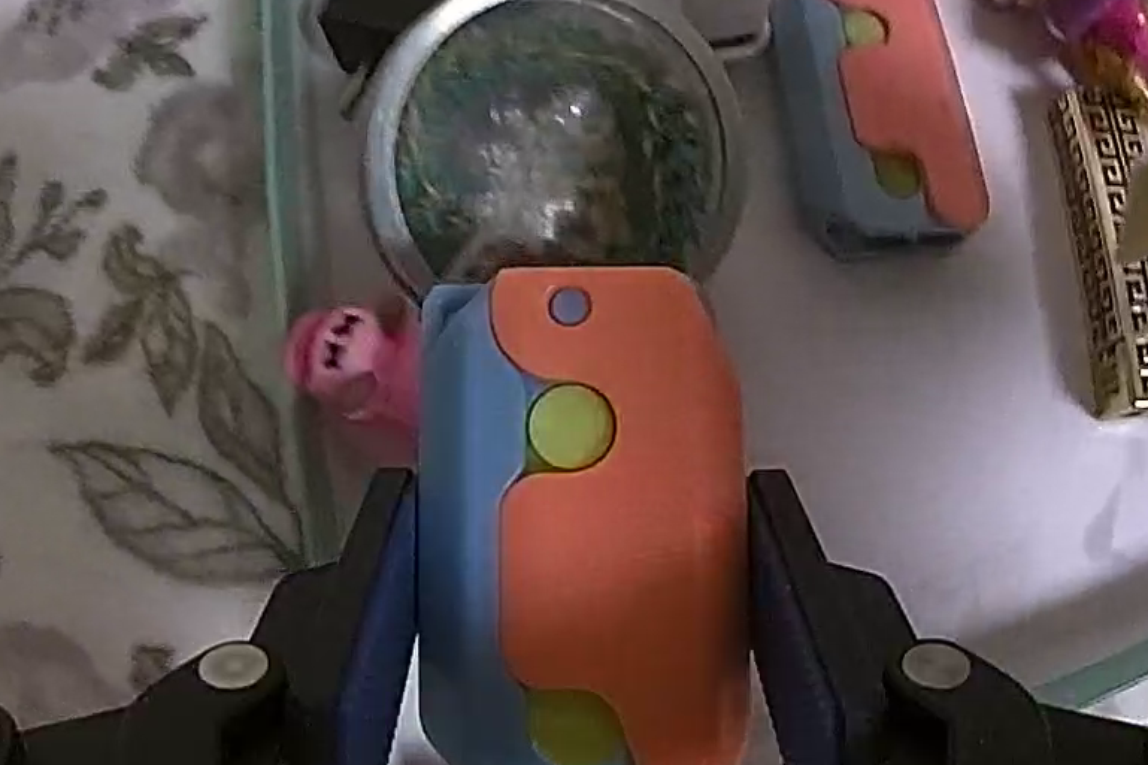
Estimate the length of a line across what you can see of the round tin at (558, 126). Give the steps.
Actual span: about 6.7 cm
Endpoints: (365, 138), (739, 115)
Span in the image = sqrt((739 - 365)^2 + (138 - 115)^2) = 375 px
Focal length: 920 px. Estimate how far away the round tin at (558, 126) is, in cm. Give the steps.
Depth = focal length * actual span / span in the image = 920 * 6.7 / 375 = 16.4 cm
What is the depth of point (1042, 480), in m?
0.18
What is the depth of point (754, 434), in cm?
18.3
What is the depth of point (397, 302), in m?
0.19
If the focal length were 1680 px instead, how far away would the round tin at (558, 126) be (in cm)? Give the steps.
Depth = focal length * actual span / span in the image = 1680 * 6.7 / 375 = 30.0 cm
